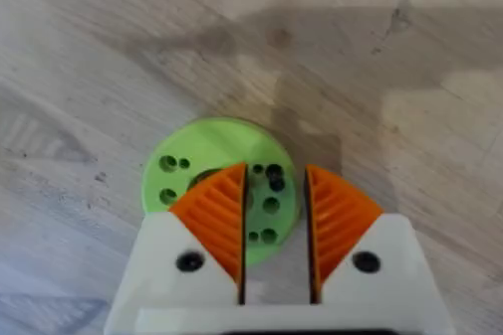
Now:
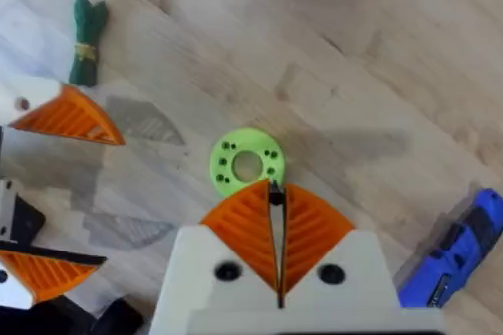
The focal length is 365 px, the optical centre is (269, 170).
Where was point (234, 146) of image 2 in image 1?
[187, 164]
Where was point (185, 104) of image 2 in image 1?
[75, 78]
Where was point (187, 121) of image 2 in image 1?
[87, 114]
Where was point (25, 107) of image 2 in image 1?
out of view
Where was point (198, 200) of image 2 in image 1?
hidden
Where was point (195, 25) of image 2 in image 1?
out of view
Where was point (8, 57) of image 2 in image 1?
out of view
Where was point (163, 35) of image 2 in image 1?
out of view
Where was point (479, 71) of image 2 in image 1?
out of view
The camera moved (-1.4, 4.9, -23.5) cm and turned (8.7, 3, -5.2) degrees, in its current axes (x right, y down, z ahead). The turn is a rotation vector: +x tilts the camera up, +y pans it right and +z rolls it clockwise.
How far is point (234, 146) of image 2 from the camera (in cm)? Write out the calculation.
Match in image 1: (187, 164)
Lens distortion: small
Corrected for the turn = (187, 164) rotated by (-8.7, -3, 5.2) degrees = (164, 211)
Disparity in x = 164 - 234 = -70 px
Pixels from centre = 164 - 269 = -105 px
Depth = (focal length × move right - pixels from centre × move ahead) / disparity = (365 × (-1.4) - (-105) × (-23.5)) / (-70) = (-511 - 2467.5) / (-70) = -2978.5 / (-70) = 42.5 cm
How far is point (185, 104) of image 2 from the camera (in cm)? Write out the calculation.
Match in image 1: (75, 78)
Lens distortion: small
Corrected for the turn = (75, 78) rotated by (-8.7, -3, 5.2) degrees = (63, 116)
Disparity in x = 63 - 185 = -122 px
Pixels from centre = 63 - 269 = -206 px
Depth = (focal length × move right - pixels from centre × move ahead) / disparity = (365 × (-1.4) - (-206) × (-23.5)) / (-122) = (-511 - 4841) / (-122) = -5352 / (-122) = 43.9 cm
